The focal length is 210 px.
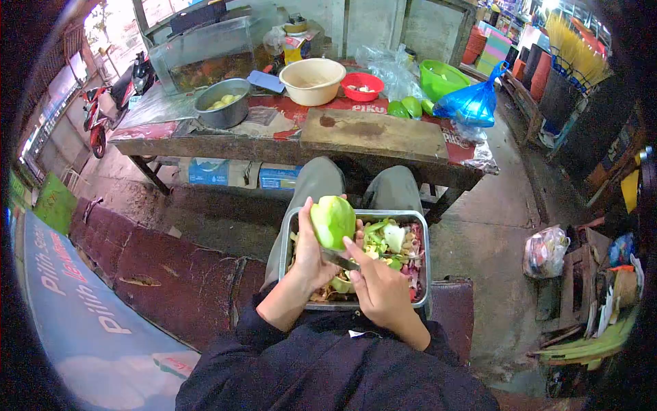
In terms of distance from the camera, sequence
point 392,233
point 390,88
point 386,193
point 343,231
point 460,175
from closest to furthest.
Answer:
point 343,231
point 392,233
point 386,193
point 460,175
point 390,88

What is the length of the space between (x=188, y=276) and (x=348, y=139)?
2.298 feet

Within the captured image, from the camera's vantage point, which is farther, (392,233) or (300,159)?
(300,159)

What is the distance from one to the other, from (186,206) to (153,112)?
2.153ft

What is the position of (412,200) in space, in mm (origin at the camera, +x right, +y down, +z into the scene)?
(193, 0, 490)

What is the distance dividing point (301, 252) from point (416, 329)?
23.3 centimetres

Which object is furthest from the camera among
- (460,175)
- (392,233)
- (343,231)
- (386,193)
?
(460,175)

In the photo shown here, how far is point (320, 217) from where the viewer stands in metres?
0.314

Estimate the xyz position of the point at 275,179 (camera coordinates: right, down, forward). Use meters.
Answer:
(-0.291, -0.108, 1.030)

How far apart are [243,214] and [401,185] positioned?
0.823m

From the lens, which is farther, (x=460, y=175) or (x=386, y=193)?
(x=460, y=175)

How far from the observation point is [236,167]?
1025 millimetres

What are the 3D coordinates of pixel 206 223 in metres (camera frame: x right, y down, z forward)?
(-0.733, 0.133, 1.056)

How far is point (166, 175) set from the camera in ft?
4.143

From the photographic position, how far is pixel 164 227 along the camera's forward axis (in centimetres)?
112.0

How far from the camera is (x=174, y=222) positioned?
1.131 meters

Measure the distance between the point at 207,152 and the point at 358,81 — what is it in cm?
64.1

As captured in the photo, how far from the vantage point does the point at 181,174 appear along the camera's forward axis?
43.87 inches

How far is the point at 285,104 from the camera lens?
0.660 meters

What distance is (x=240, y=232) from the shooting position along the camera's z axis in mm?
996

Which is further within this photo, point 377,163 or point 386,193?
point 377,163

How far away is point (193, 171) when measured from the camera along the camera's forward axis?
1.076 metres

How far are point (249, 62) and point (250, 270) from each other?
2.647 ft
